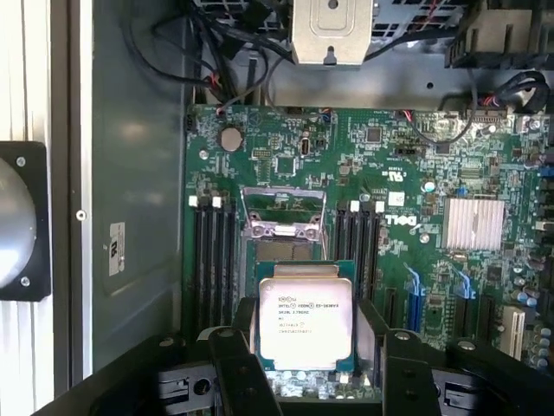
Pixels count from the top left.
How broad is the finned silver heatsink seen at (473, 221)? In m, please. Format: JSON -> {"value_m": 0.046}
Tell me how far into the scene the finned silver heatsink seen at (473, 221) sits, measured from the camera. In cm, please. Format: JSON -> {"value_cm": 27.8}
